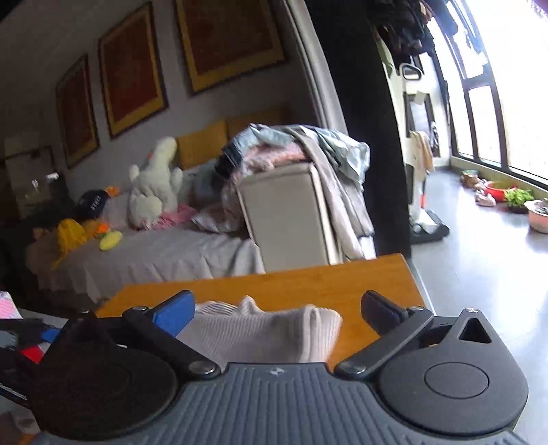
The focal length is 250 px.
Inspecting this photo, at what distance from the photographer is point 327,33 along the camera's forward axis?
0.899 m

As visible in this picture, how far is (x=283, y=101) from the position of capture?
139.3 centimetres

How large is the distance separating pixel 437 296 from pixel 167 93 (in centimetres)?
207.9

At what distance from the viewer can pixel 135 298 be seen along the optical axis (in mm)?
447

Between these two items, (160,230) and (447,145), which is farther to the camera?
(447,145)

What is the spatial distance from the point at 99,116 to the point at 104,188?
689mm

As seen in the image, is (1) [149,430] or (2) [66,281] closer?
(1) [149,430]

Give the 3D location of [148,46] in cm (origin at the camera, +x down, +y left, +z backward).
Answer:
(-144.2, 99.7, -139.5)

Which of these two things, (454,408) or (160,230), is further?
(160,230)

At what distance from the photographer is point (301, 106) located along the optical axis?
1380 millimetres

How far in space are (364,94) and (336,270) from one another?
37.95 inches

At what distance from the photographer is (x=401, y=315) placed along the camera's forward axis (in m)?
0.084

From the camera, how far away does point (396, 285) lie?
0.994 ft

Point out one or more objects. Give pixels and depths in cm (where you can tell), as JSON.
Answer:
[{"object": "pale bunched garment", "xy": [267, 332]}, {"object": "table", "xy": [308, 283], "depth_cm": 36.7}]

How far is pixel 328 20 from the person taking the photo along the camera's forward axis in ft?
2.865

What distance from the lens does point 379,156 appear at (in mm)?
1081

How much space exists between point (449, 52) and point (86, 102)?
4111 mm

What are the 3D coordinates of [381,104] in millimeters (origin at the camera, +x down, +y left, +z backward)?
(-589, -482, -1001)
